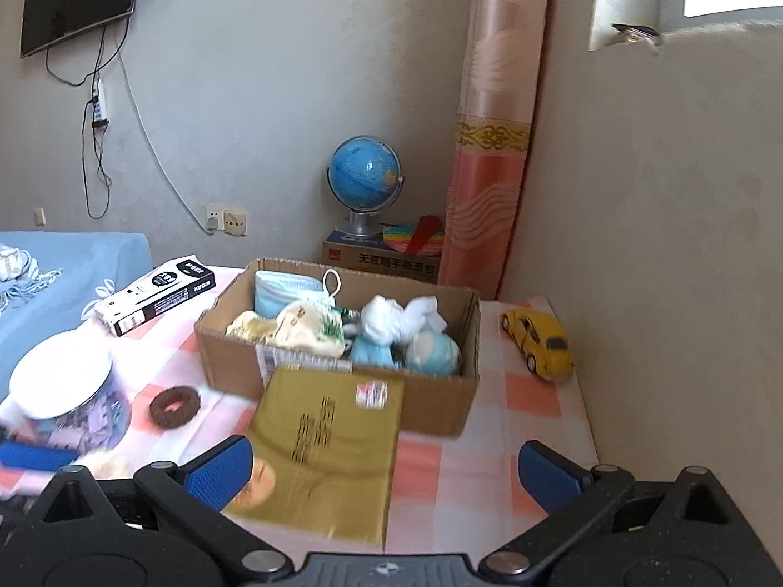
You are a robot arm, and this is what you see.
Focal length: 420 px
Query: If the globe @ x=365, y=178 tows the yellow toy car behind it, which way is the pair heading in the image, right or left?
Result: left
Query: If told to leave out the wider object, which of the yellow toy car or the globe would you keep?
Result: the yellow toy car
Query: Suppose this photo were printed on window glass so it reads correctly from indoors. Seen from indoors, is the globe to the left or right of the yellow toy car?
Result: left
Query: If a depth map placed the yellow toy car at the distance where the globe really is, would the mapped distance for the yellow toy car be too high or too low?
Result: too high
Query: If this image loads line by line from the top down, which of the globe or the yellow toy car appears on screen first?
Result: the globe
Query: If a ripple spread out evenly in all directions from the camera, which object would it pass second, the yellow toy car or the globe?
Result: the globe
